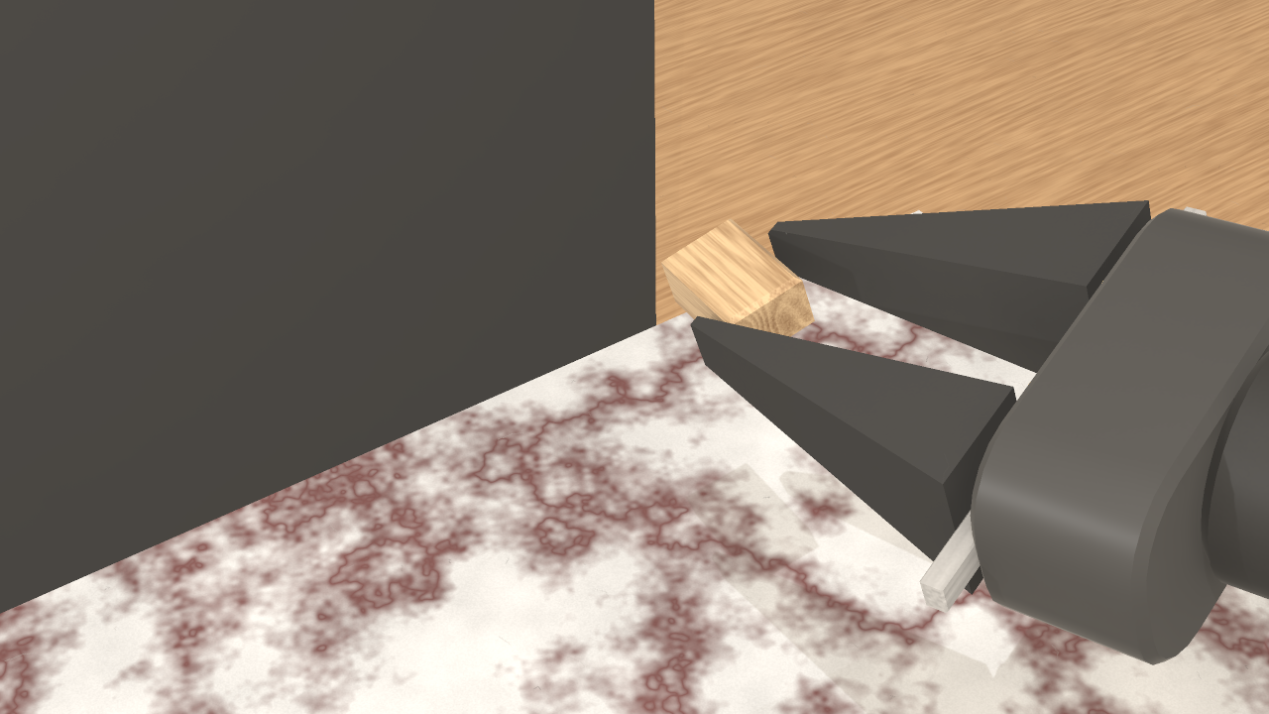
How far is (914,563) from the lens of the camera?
0.76 m

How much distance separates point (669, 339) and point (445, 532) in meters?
0.15

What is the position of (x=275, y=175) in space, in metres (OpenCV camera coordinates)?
(-0.182, -0.092, 1.011)

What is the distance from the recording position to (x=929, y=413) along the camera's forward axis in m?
0.45

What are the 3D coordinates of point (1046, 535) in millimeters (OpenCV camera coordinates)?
(86, 37, 419)

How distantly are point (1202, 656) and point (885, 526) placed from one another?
0.13 m

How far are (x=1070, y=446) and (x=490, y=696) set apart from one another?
13.51 inches

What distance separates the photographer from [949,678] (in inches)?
28.28

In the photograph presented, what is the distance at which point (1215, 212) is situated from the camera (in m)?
2.23

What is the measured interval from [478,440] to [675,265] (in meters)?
0.31

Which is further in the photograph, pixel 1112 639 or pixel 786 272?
pixel 786 272

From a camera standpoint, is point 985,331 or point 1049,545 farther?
point 985,331

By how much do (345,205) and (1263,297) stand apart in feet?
2.24

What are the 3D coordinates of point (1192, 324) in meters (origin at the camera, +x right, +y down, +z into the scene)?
(0.121, -0.007, 0.433)

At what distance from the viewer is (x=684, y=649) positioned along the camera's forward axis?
73.0 cm

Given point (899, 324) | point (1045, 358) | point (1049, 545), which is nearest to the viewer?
point (1049, 545)

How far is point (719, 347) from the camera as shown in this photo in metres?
0.50

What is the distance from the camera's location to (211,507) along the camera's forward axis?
1.11 m

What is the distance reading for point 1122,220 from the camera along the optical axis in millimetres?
473

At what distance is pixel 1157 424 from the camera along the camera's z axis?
16.41 inches

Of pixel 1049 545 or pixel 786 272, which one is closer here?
pixel 1049 545

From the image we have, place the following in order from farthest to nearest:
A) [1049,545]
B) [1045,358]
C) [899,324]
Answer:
1. [899,324]
2. [1045,358]
3. [1049,545]

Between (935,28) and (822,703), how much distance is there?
1.94 metres
